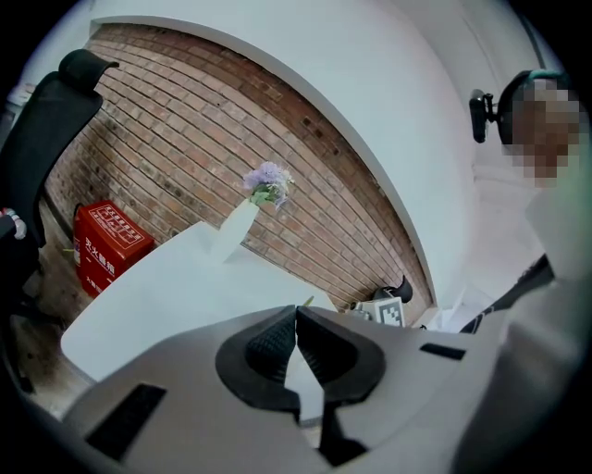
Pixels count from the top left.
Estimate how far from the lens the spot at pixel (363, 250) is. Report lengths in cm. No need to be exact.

85

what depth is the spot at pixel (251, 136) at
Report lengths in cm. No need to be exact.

49

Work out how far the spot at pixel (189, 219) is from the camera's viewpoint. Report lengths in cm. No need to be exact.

53

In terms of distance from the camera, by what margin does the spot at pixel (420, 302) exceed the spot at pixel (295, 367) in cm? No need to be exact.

129

